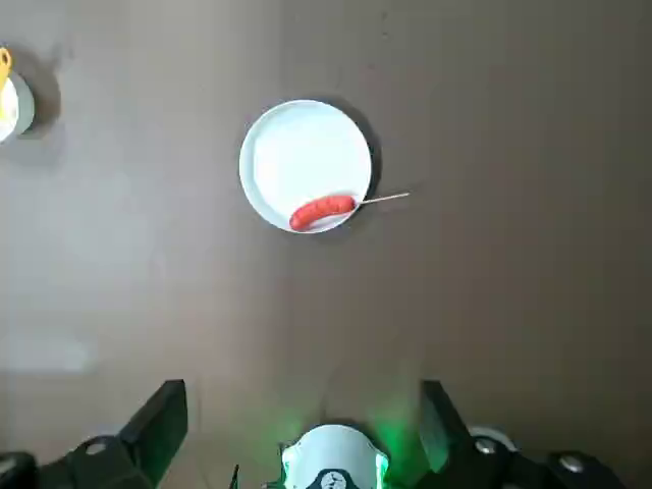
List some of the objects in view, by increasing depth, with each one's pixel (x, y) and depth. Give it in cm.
red sausage on stick: [313, 211]; 55.5 cm
white plate: [297, 153]; 55.9 cm

